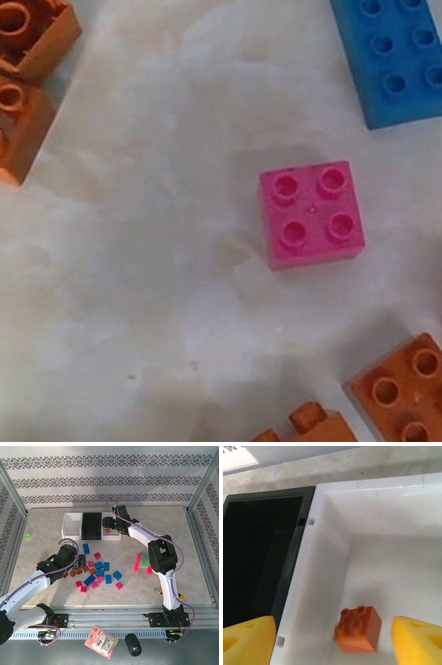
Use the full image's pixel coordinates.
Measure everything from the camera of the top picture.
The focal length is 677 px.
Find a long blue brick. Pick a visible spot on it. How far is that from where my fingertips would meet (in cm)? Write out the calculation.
Where the fingertips would meet: at (301, 441), depth ≈ 9.4 cm
Long blue brick: at (391, 36), depth ≈ 24.7 cm
Ahead = object depth − fingertip depth = 24.7 − 9.4 = 15.3 cm
Right of the fingertips ≈ 3.4 cm
Down from the fingertips ≈ -9.2 cm
Straight-line distance = √(ahead² + right² + down²) = √(15.3² + 3.4² + (-9.2)²) = 18.2 cm
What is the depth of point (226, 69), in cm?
26.3
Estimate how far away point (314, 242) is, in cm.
22.7
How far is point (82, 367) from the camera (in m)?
0.227
